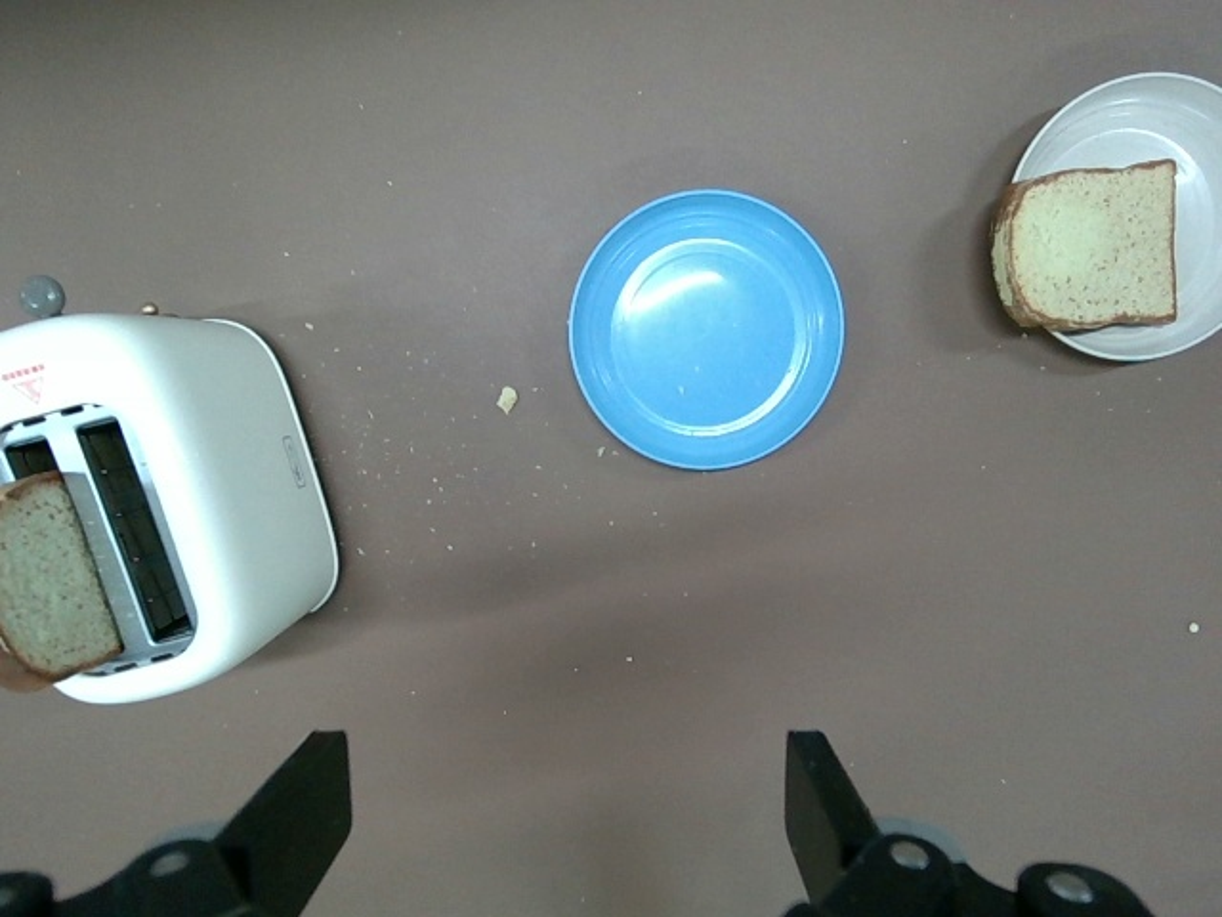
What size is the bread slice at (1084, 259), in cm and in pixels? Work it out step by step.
True span ≈ 10.9 cm
Edge pixels: (1083, 171), (1085, 330)
Span in the image = √((1085 − 1083)² + (330 − 171)²) = 159 px
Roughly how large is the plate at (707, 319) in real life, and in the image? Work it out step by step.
True span ≈ 20.0 cm
Edge pixels: (706, 190), (706, 469)
Span in the image = 469 − 190 = 279 px
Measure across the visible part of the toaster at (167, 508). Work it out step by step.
True span ≈ 21.1 cm
Edge pixels: (116, 315), (212, 677)
Span in the image = √((212 − 116)² + (677 − 315)²) = 375 px
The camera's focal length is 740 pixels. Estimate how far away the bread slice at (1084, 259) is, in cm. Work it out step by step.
Depth = focal length × true span / span in the image = 740 × 10.9 / 159 = 50.7 cm
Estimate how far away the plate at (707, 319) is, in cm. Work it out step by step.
Depth = focal length × true span / span in the image = 740 × 20.0 / 279 = 53.0 cm
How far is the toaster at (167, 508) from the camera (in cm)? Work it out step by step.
Depth = focal length × true span / span in the image = 740 × 21.1 / 375 = 41.6 cm
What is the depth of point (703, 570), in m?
0.58
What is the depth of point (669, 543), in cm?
57.6
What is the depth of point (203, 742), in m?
0.60
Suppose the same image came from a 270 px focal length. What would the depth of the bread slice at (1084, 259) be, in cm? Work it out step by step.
Depth = focal length × true span / span in the image = 270 × 10.9 / 159 = 18.5 cm
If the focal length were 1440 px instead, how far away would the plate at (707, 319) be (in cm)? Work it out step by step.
Depth = focal length × true span / span in the image = 1440 × 20.0 / 279 = 103.2 cm
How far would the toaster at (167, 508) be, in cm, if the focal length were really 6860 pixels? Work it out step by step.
Depth = focal length × true span / span in the image = 6860 × 21.1 / 375 = 386.0 cm
